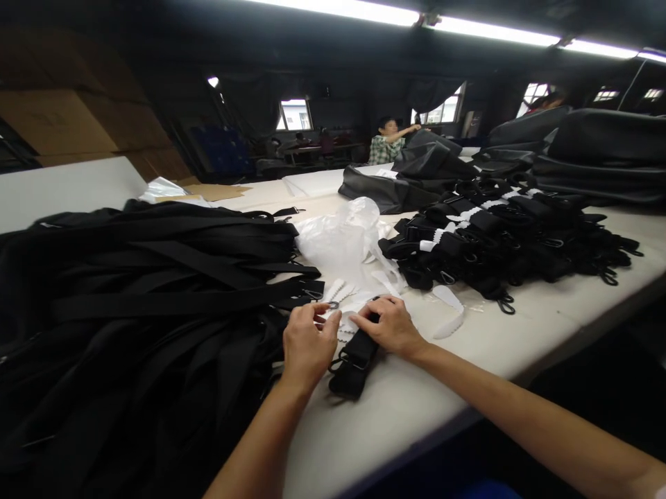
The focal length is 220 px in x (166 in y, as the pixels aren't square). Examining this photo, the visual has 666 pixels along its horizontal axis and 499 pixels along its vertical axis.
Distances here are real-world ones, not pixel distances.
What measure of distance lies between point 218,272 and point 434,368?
0.370m

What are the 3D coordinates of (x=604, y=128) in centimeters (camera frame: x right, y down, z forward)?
(91.8, -54.3, 63.0)

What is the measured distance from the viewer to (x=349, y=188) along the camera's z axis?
108.8cm

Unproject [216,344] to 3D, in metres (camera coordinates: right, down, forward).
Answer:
(-0.150, 0.165, 0.303)

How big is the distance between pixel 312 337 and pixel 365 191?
2.836ft

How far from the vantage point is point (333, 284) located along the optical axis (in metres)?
0.499

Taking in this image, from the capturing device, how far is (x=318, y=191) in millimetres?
1229

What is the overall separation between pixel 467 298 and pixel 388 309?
0.209m

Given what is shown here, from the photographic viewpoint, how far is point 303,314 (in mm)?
314

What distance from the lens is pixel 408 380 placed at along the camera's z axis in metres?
0.299

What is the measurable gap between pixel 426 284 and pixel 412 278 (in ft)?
0.108

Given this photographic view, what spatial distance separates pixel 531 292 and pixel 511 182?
0.357 meters

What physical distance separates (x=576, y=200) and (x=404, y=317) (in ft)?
1.692

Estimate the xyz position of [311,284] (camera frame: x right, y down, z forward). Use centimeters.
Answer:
(-4.4, 9.7, 46.9)

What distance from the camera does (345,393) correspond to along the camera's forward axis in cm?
28.6

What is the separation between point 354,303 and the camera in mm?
438

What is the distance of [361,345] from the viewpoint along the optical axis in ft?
1.034

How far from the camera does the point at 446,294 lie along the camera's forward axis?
16.56 inches
